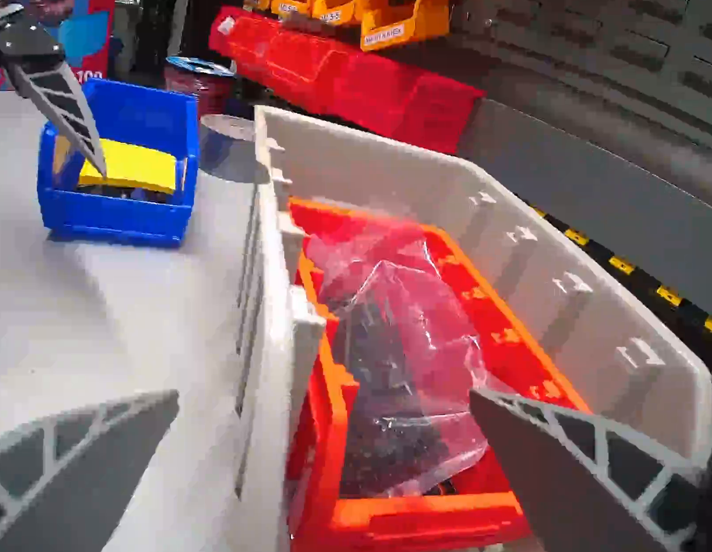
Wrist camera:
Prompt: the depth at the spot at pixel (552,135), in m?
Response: 0.435 metres.

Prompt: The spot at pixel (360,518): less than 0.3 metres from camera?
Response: Yes.

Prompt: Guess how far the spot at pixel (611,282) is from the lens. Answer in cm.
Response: 17.7 centimetres.

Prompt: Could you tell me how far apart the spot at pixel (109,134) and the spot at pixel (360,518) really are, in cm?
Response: 42.6 centimetres.

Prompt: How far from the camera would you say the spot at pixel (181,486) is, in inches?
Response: 6.7 inches.

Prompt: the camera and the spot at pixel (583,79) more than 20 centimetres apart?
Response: Yes.

